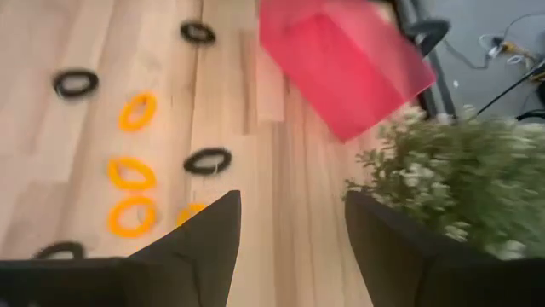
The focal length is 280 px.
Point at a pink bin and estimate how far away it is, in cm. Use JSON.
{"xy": [358, 72], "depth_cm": 49.5}
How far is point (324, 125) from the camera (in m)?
0.434
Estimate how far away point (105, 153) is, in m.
0.350
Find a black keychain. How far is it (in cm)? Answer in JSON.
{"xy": [66, 93], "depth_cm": 36.6}
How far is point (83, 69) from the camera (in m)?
0.383
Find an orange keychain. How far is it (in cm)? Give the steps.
Position in the image: (145, 98)
Opposite edges: (121, 129), (154, 96)
Span in pixels = sqrt((154 - 121)^2 + (129 - 96)^2) = 47 px
Real span ≈ 6.4 cm
Depth = focal length * real span / span in pixels = 280 * 6.4 / 47 = 38.1 cm
